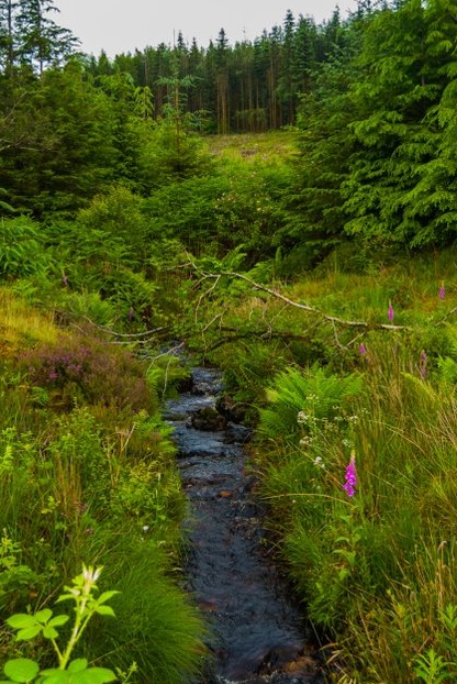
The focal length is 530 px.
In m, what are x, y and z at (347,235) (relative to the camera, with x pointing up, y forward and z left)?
(2.30, 11.40, -2.58)

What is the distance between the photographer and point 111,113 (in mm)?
18309

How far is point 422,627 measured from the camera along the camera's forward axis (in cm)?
239

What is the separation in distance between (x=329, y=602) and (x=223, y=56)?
3186 inches

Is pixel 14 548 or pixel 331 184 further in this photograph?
pixel 331 184

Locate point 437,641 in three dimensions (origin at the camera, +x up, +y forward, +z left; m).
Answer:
(-1.25, 2.29, -0.87)

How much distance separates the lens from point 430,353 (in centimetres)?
562

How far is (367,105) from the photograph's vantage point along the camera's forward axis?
36.0 ft

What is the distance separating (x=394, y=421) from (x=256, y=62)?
263 feet

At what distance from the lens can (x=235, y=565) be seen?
3.95 metres

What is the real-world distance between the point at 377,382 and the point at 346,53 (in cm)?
3370

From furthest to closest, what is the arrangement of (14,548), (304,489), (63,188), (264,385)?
(63,188) > (264,385) > (304,489) > (14,548)

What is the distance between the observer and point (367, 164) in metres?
10.8

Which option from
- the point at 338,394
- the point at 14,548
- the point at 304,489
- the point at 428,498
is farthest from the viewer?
the point at 338,394

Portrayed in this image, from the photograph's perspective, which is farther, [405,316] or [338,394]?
[405,316]

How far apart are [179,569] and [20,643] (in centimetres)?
161

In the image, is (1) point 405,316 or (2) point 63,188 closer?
(1) point 405,316

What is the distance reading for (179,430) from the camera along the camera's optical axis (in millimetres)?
6429

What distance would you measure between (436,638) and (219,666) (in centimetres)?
131

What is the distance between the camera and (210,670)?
2977mm

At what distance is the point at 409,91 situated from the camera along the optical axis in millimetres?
10371

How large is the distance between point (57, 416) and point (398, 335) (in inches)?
141

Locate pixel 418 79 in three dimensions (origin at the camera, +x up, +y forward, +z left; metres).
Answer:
(5.31, 10.56, -3.83)
